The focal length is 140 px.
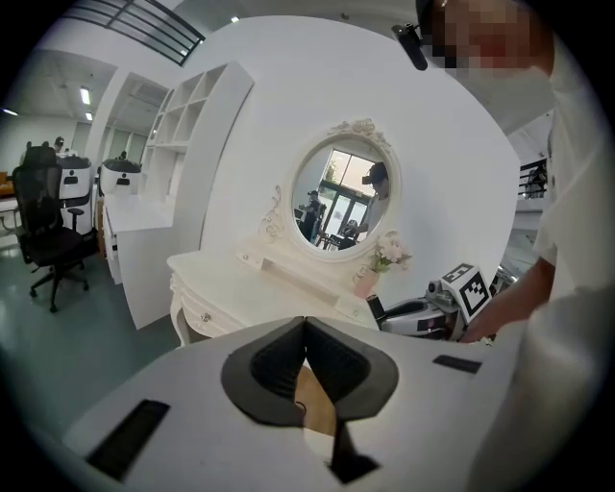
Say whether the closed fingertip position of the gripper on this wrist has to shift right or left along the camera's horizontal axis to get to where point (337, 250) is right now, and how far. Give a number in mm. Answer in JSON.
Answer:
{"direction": "right", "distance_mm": 145}

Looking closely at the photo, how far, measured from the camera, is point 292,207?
0.72 m

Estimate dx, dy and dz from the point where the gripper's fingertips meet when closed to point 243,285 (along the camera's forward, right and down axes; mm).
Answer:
(422, -256, 97)

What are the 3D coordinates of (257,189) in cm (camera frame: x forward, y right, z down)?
(76.4, -28.1, -32.7)

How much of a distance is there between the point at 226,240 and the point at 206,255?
29.3cm

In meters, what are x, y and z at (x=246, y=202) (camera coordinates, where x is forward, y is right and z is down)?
(0.797, -0.355, -0.267)

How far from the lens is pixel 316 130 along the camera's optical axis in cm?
61.9

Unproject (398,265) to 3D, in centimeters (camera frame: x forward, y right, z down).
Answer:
(48.4, 33.9, 6.8)

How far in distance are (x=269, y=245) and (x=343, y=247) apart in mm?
388

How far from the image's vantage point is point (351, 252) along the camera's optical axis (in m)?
0.67

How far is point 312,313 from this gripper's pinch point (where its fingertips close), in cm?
47.1

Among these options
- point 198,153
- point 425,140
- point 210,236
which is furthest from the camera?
point 210,236

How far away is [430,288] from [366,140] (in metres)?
0.66

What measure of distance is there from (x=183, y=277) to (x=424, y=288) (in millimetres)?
1062

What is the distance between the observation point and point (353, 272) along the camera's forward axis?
66.6 cm

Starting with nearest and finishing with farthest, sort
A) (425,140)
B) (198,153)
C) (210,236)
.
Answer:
(425,140)
(198,153)
(210,236)

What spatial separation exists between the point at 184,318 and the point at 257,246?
1.755ft

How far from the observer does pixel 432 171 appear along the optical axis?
0.51 m

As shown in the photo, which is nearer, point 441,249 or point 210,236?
point 441,249

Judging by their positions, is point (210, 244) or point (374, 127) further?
point (210, 244)

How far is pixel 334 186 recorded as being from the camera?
67.5 cm

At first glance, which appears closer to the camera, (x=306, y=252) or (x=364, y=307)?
(x=364, y=307)

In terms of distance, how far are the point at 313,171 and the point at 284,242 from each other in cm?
39.5

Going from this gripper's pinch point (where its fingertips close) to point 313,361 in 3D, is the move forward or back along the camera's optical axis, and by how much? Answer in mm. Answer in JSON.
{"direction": "back", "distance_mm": 20}

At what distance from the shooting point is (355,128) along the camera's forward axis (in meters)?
0.54

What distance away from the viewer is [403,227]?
0.60 meters

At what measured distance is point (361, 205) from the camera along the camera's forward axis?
2.129 ft
